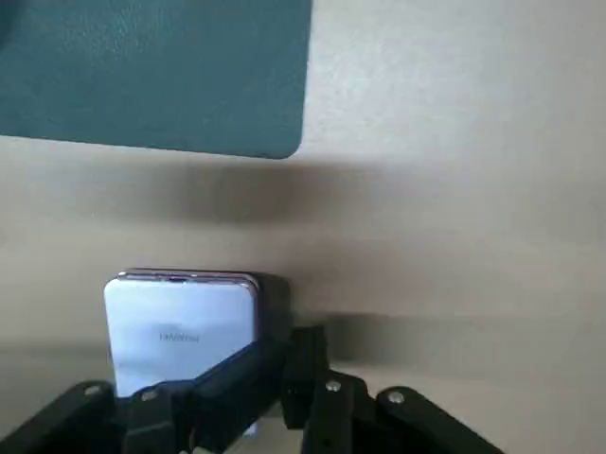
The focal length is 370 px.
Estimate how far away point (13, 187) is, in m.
0.175
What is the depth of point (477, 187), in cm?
16.9
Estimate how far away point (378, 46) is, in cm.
15.6
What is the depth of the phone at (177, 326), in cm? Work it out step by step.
True span: about 7.7 cm
Endpoints: (108, 337), (263, 313)
Apparent span = sqrt((263 - 108)^2 + (337 - 313)^2) = 157 px
Distance from the camera = focal length * true span / apparent span = 370 * 7.7 / 157 = 18.1 cm
